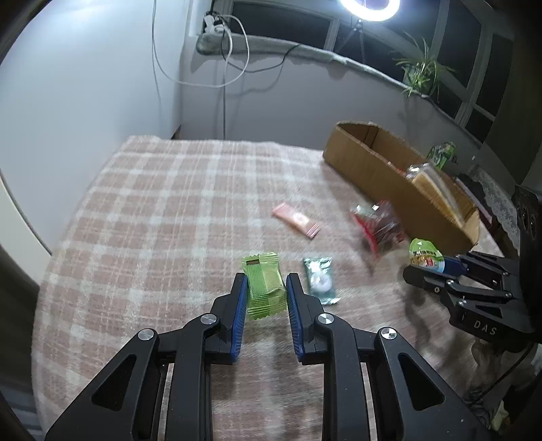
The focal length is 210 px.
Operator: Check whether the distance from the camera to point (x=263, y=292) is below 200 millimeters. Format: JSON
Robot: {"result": true}
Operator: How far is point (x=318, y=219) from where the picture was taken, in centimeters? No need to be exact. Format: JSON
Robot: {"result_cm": 21}
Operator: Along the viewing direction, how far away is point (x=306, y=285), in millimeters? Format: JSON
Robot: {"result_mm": 160}
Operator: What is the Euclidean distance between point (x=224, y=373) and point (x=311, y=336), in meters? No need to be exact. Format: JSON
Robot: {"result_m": 0.07}
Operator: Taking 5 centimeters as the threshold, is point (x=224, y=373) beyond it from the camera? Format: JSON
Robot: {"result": true}
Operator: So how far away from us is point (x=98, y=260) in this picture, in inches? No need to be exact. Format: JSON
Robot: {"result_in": 5}
